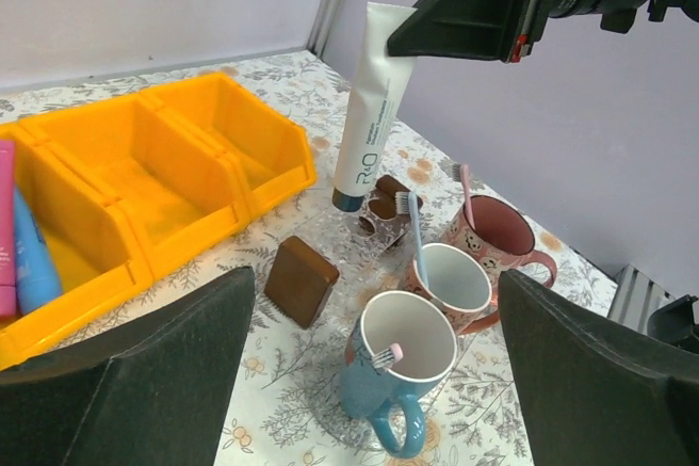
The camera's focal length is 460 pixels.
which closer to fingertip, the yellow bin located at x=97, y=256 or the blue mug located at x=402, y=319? The blue mug is nearer.
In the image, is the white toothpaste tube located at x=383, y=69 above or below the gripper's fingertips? The white toothpaste tube located at x=383, y=69 appears above the gripper's fingertips in the image.
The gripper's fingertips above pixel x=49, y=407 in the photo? Yes.
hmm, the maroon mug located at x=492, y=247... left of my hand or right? Right.
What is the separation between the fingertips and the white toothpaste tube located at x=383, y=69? approx 8.4 inches
